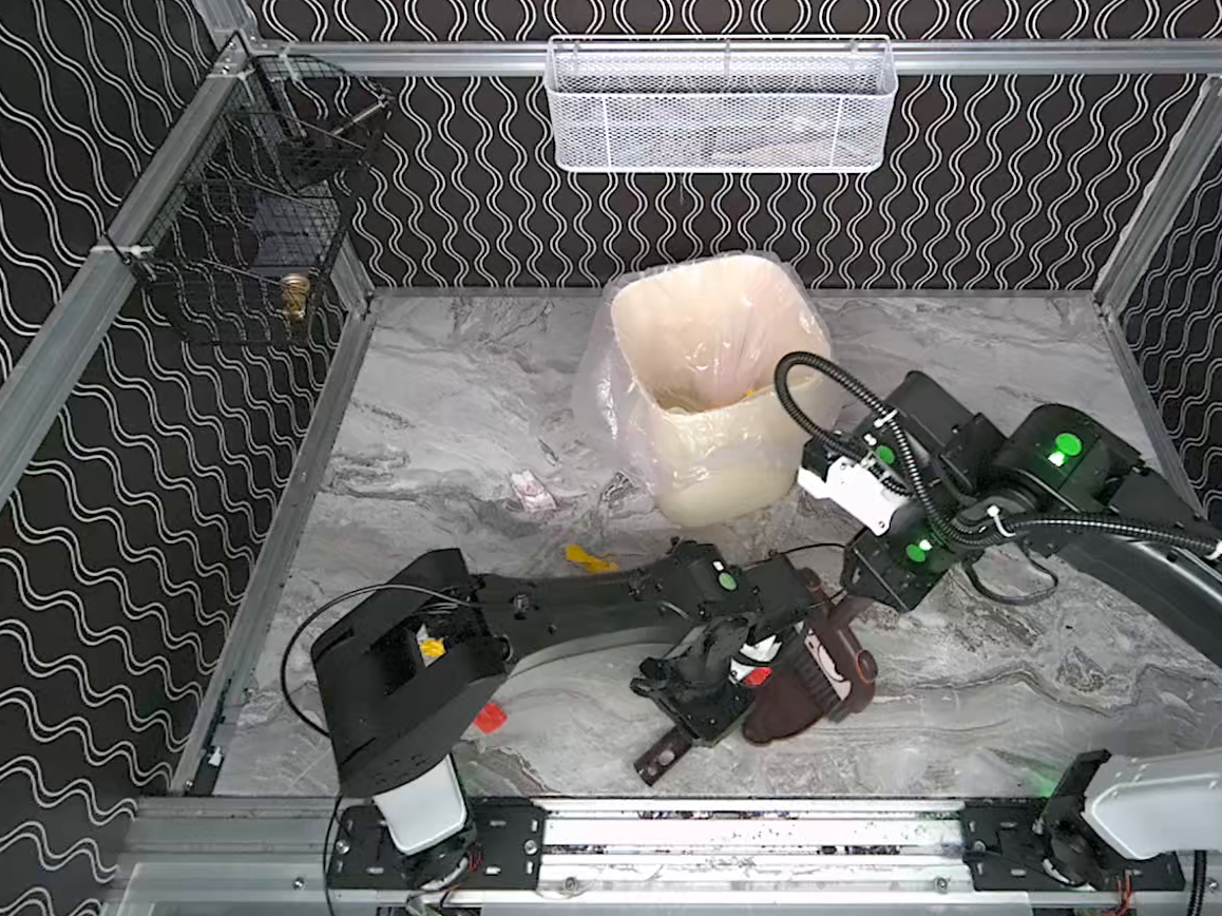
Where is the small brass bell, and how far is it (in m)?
(296, 286), 0.831 m
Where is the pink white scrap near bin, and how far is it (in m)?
(533, 494), 0.997 m
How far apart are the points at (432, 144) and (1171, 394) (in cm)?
109.0
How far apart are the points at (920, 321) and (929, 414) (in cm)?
70.5
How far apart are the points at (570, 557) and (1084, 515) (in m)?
0.627
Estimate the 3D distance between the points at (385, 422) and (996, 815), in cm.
85.9
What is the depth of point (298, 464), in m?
1.090
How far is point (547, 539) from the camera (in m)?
0.968
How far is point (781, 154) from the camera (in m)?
0.914
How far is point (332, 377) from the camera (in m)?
1.193
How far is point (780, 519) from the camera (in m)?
0.984
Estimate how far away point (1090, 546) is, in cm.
45.3
